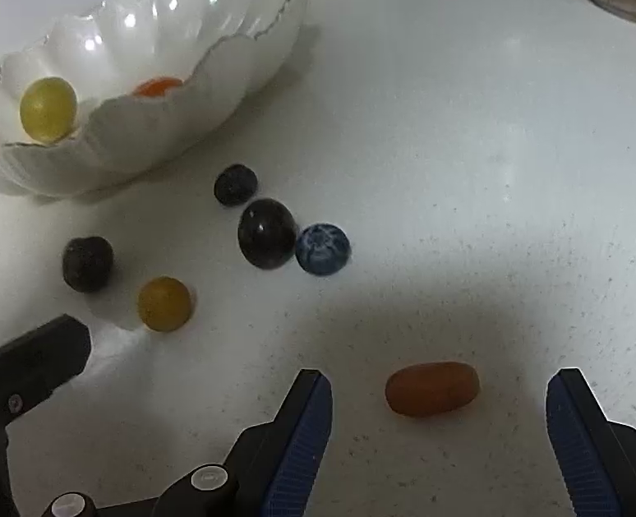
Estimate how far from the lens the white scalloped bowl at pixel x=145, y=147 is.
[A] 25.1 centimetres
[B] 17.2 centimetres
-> [A]
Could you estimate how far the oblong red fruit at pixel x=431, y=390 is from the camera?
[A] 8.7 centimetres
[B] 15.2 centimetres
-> [B]
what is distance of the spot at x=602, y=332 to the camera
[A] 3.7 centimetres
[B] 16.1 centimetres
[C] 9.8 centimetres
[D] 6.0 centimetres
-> [B]
